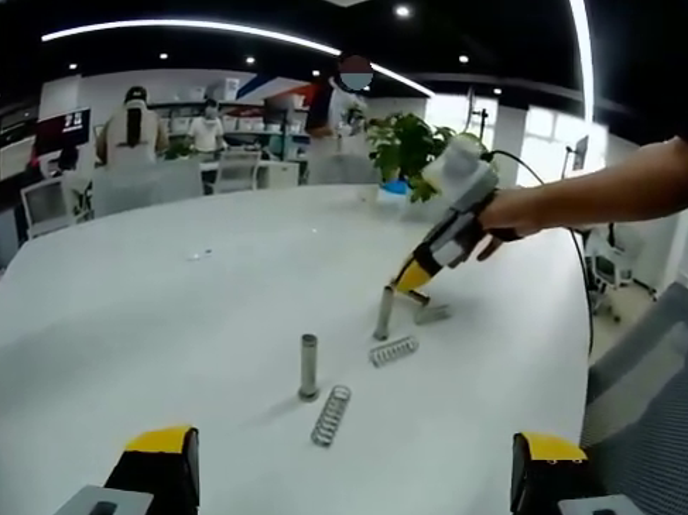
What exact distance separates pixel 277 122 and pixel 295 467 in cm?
418.4

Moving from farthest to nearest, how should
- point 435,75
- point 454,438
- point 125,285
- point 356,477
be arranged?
point 435,75, point 125,285, point 454,438, point 356,477

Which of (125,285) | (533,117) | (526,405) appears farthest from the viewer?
(533,117)

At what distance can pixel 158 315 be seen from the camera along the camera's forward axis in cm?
30.4

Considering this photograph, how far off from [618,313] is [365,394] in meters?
3.54

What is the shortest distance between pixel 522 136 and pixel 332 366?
547.0 centimetres

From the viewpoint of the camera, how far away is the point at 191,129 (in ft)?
11.93

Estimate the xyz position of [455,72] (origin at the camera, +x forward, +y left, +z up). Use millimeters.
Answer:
(4193, -1816, 3271)

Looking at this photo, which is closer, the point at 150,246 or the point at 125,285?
the point at 125,285

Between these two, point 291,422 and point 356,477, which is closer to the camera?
point 356,477

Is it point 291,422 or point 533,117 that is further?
point 533,117

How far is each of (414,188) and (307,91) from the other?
5002 mm

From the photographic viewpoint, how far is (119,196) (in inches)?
33.65

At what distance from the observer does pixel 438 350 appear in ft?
0.95

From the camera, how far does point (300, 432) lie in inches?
7.33

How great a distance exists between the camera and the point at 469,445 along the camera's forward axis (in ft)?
0.58

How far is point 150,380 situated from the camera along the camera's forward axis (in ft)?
0.69

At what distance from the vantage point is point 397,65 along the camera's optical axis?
454.0 cm

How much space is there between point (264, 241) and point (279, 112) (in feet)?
12.16

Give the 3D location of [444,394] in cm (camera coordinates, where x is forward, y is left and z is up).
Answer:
(23.0, -8.7, -11.8)

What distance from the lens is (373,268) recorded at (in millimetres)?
486

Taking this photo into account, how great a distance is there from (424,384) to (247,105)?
16.636 feet

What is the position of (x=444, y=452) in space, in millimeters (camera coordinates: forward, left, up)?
(172, -71, -139)
